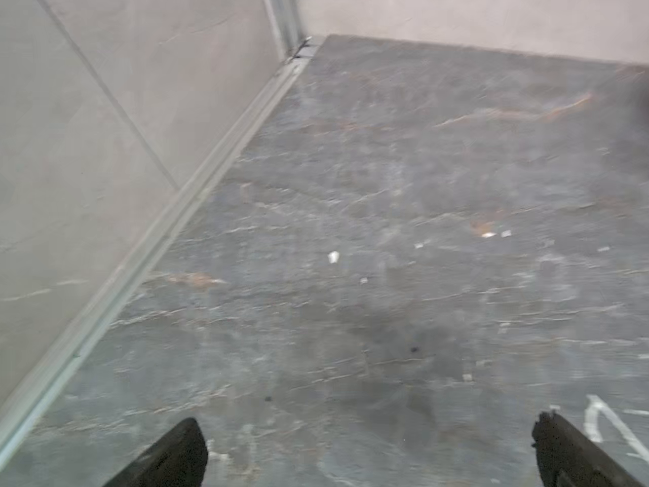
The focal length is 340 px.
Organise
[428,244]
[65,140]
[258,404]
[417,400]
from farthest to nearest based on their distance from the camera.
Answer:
[65,140] → [428,244] → [258,404] → [417,400]

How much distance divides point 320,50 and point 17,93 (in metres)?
0.323

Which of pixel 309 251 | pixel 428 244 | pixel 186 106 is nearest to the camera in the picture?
pixel 428 244

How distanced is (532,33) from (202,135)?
42.5 centimetres

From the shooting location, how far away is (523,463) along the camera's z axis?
177mm

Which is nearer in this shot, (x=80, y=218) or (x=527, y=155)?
(x=527, y=155)

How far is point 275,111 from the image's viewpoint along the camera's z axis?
41.8 centimetres

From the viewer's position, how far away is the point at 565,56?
1.241ft

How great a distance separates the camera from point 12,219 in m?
0.310

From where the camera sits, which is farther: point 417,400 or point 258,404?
point 258,404

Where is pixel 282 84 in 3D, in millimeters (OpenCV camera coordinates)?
(-53, -206, 488)

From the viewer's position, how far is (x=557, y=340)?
208 millimetres

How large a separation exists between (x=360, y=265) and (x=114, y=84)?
0.969ft

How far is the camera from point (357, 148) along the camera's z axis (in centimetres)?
35.3

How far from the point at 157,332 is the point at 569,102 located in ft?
1.443

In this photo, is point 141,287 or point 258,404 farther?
point 141,287

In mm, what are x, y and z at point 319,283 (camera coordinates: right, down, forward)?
(-2, 29, 272)

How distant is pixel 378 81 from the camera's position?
0.413 meters

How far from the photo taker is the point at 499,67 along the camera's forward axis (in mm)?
387

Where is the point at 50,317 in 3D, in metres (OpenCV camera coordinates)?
(-0.240, 0.063, 0.338)

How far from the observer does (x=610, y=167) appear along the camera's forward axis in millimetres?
275

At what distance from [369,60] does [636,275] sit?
373 mm

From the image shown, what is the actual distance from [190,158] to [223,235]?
6.84 inches
